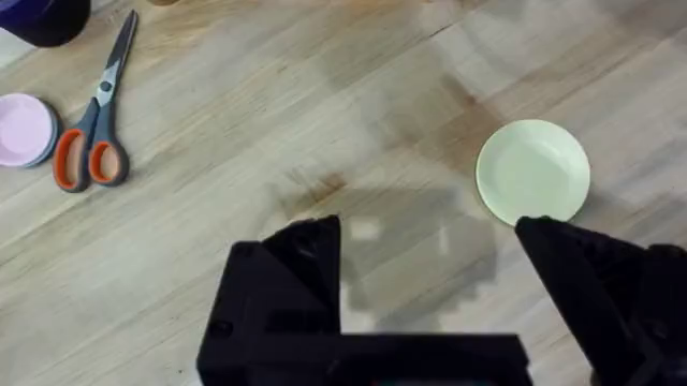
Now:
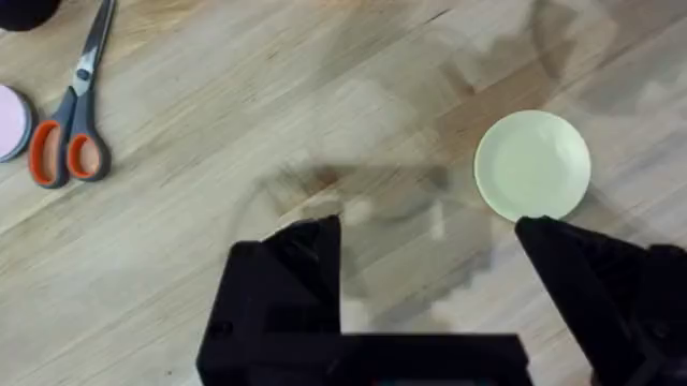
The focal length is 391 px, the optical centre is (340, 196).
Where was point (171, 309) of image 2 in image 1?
[182, 309]
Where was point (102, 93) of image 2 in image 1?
[123, 104]
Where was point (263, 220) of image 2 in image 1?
[272, 225]
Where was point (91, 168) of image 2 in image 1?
[111, 174]
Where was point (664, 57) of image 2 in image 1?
[660, 68]
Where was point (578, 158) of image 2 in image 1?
[577, 164]
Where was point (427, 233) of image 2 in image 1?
[430, 238]
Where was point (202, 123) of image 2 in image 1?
[216, 132]
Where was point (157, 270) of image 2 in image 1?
[170, 271]
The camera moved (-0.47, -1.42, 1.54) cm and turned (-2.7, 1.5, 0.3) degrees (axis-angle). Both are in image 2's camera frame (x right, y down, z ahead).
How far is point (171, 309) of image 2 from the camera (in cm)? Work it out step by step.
In image 1: (182, 309)
Lens distortion: small
With the camera's turn undone = (182, 309) rotated by (2.7, -1.5, -0.3) degrees = (173, 291)
Disparity in y = 291 - 309 = -18 px
Pixels from centre = 291 - 196 = 95 px
Depth = (focal length * move down - pixels from centre * move ahead) / disparity = (391 * (-1.42) - 95 * 1.54) / (-18) = (-555.22 - 146.3) / (-18) = -701.52 / (-18) = 39.0 cm
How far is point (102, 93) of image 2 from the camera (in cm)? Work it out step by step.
In image 1: (123, 104)
Lens distortion: small
With the camera's turn undone = (123, 104) rotated by (2.7, -1.5, -0.3) degrees = (106, 84)
Disparity in y = 84 - 93 = -9 px, too small to triangulate
Depth by eye ~ 40.7 cm
